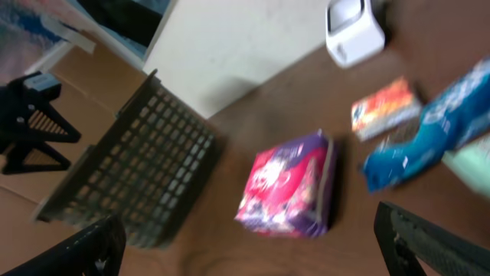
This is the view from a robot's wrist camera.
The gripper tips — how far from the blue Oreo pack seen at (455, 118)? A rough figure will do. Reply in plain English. 23 cm.
